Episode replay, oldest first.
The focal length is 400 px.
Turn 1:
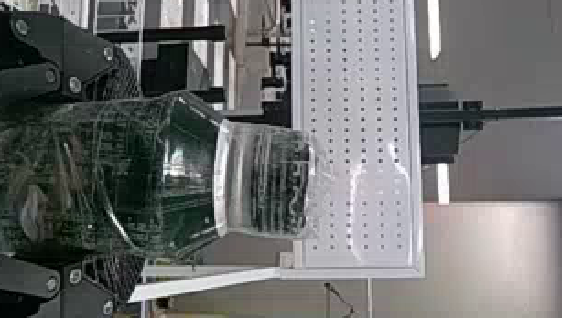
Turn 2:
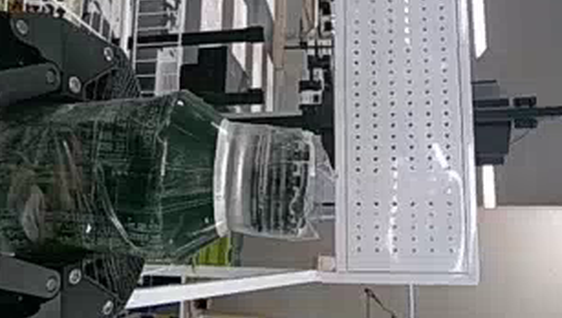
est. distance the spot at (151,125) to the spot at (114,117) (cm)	1.4
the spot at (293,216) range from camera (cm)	12.4
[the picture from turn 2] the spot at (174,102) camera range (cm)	12.5
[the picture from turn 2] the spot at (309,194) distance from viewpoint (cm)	12.5
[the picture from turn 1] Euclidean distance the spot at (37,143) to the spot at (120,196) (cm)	3.5
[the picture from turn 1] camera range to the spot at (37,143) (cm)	13.1
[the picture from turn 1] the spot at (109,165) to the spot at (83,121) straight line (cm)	1.9
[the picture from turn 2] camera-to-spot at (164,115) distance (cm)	12.3
